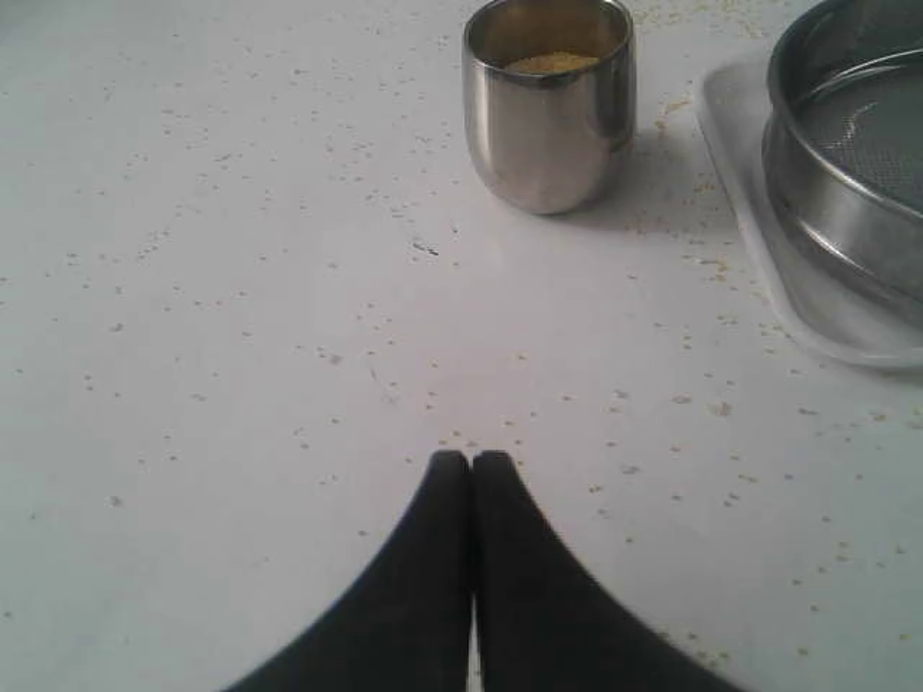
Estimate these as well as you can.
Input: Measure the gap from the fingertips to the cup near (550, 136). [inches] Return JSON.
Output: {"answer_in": 7.4}
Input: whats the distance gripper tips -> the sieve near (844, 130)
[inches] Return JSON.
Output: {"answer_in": 11.4}
